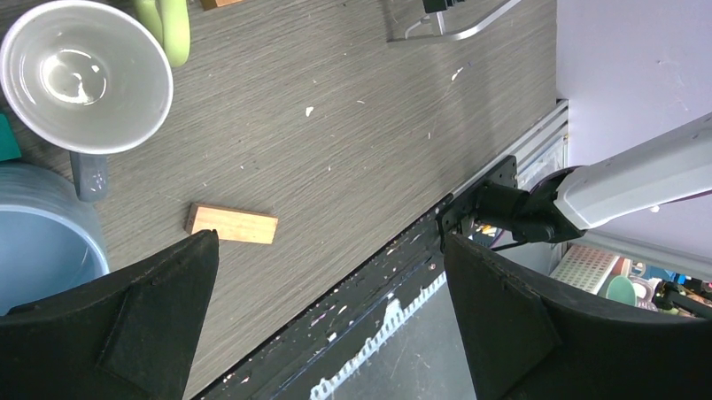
**Question:** Looking at a see-through print of this image from the printed side, is the wooden block at (x=243, y=226) to the left or right of the light blue cup?
**Answer:** Right.

**Question:** Were the light blue cup dragged directly away from the gripper, would it drift left or right in this view?
**Answer:** Left.

